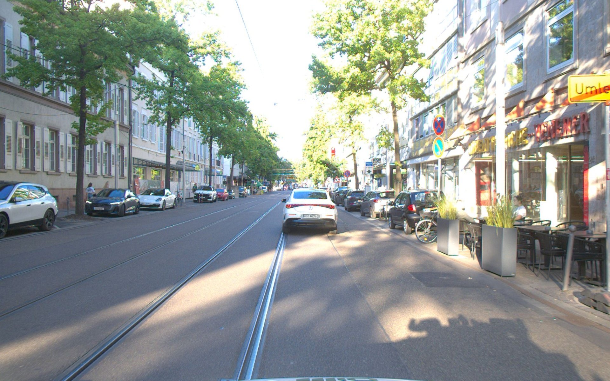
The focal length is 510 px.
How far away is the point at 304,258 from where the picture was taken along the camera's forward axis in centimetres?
1093

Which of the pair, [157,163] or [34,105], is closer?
[34,105]

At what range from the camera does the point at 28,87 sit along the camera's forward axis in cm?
2455

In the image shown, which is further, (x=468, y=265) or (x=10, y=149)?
(x=10, y=149)

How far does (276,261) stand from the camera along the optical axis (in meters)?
10.7

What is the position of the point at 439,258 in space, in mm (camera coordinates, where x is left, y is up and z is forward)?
(-2899, -1525, 11504)

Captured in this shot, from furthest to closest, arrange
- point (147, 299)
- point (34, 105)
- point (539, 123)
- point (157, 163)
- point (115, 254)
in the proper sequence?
point (157, 163)
point (34, 105)
point (539, 123)
point (115, 254)
point (147, 299)

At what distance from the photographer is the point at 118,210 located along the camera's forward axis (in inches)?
1053

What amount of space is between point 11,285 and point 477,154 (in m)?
21.3

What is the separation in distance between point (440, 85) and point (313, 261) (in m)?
23.1

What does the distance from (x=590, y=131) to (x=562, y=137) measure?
5.07 ft

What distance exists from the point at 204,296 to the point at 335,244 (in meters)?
7.24

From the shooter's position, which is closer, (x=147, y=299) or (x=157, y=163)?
(x=147, y=299)

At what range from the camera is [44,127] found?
95.3ft

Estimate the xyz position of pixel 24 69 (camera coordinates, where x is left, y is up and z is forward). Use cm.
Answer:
(1299, 511, 2332)

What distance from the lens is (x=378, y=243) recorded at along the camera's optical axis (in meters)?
14.5

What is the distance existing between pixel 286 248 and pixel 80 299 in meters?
6.49

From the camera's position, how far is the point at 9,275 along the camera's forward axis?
870cm

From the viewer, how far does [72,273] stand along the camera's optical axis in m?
8.91

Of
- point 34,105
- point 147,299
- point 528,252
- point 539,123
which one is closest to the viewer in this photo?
point 147,299

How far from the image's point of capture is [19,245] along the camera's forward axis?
1306 cm

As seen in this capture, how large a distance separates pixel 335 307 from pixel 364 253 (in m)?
5.62

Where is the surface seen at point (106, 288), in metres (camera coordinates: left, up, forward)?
(3.00, -1.42, 7.57)
